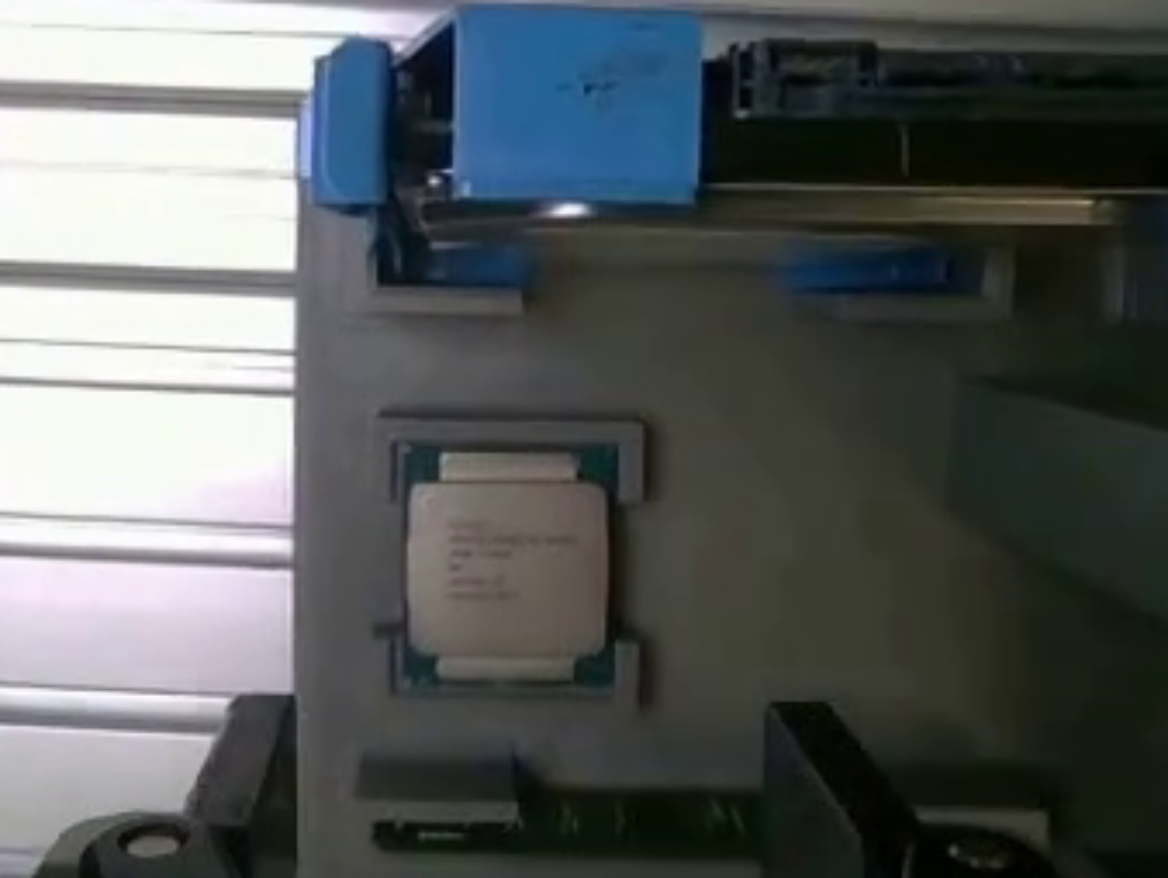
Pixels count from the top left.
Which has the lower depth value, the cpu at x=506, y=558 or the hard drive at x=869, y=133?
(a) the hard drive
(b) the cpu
a
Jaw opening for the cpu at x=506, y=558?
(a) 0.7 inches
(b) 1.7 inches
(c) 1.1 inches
b
